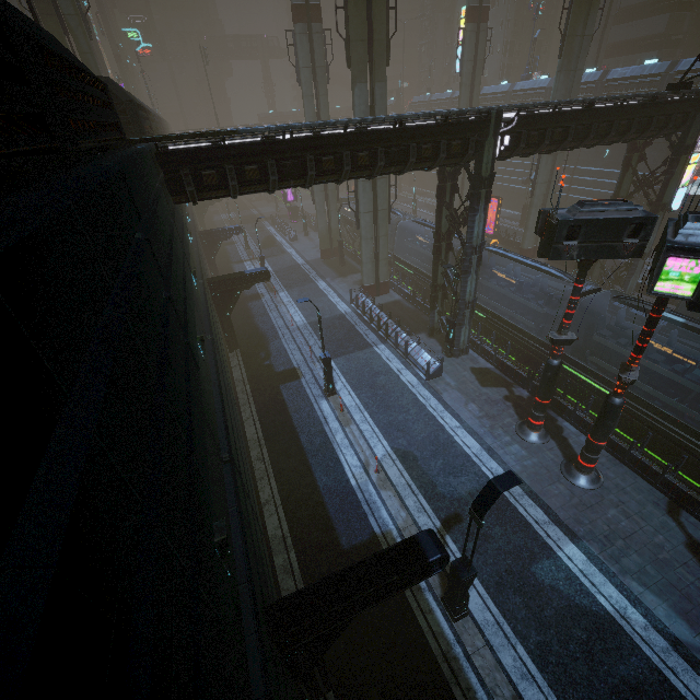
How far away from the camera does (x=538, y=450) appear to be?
48.4 ft

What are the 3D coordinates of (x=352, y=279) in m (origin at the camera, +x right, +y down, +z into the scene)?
(0.25, -6.33, 31.42)

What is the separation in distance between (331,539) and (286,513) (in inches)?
81.4

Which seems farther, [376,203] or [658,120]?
[376,203]

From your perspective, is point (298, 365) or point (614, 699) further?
point (298, 365)

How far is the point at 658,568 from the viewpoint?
10.8 metres

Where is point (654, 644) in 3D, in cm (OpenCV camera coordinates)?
(810, 784, 931)

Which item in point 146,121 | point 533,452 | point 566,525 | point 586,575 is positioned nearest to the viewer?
point 586,575

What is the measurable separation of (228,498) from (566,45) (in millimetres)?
33612

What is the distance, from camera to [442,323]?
820 inches

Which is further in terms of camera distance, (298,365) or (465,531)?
(298,365)

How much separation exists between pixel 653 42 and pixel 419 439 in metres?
54.3

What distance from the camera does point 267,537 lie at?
12.5 meters

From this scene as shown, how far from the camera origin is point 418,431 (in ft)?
52.7

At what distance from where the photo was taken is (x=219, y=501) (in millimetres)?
6117

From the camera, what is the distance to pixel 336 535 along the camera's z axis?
12344mm

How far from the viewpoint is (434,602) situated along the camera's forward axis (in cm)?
1050

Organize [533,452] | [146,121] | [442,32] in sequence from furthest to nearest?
[442,32] > [146,121] > [533,452]

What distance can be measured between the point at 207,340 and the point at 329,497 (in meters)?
7.51

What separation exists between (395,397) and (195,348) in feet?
41.2

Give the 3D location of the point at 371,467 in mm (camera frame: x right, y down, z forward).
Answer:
(888, 4897, 14578)

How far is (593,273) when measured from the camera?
1011 inches

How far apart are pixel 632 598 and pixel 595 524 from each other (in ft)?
7.32
